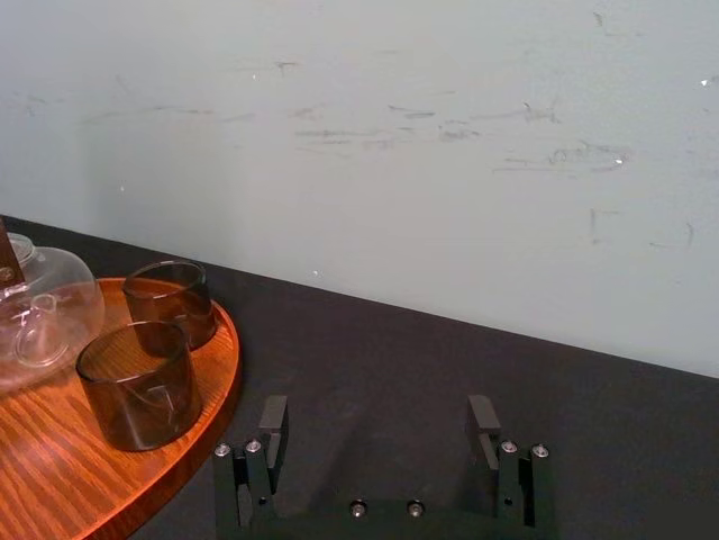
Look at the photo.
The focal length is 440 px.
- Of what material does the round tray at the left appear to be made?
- The round tray appears to be made of wood.
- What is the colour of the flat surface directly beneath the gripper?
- Black or very dark grey
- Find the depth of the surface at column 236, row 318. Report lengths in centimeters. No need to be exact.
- 44 cm.
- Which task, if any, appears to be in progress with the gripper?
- None evident; the gripper is open and empty
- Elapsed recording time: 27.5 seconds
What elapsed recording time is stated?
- The stated elapsed recording time is 27.5 seconds.
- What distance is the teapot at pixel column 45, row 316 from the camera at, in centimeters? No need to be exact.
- 33 cm.
